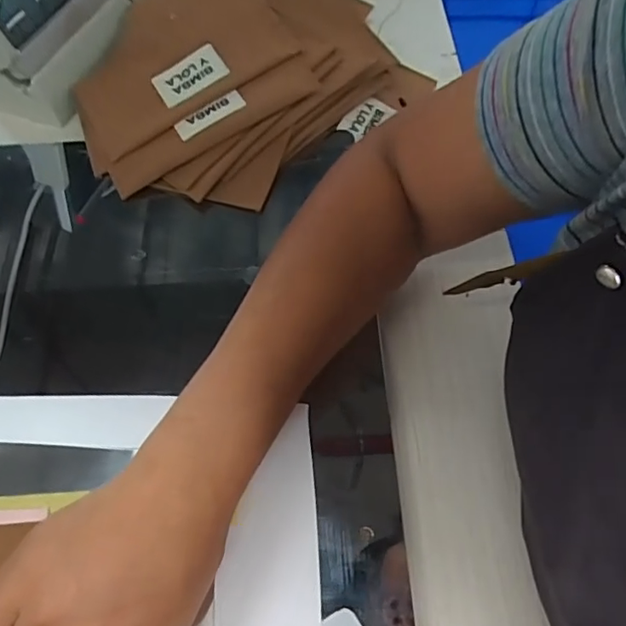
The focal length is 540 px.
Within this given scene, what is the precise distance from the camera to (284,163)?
459 millimetres

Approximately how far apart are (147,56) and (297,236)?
0.292 metres

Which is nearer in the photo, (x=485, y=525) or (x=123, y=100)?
(x=485, y=525)

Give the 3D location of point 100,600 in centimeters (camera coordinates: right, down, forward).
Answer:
(-9.1, 12.3, 22.0)

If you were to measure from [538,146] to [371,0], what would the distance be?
41.4cm

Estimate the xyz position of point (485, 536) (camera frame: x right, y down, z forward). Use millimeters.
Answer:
(100, 131, 308)

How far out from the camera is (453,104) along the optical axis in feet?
0.976

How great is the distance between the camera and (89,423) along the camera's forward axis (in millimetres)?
333

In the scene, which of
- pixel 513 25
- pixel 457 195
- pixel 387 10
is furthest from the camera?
pixel 513 25

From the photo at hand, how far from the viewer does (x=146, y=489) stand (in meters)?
0.244

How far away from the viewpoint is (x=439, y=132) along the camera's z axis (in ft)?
0.997

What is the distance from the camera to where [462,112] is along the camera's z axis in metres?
0.293

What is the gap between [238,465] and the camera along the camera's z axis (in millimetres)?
260

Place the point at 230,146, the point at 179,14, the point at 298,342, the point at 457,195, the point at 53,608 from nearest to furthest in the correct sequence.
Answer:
the point at 53,608, the point at 298,342, the point at 457,195, the point at 230,146, the point at 179,14

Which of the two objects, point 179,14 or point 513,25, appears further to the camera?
point 513,25

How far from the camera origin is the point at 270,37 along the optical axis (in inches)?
17.93

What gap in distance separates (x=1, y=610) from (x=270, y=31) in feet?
1.445

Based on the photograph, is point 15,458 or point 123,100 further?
point 123,100

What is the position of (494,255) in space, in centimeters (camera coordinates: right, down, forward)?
(14.0, -4.3, 42.4)

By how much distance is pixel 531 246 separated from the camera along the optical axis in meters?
0.415

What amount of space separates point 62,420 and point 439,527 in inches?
9.50

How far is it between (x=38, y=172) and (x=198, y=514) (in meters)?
0.471

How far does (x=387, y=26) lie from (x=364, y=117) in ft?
0.523
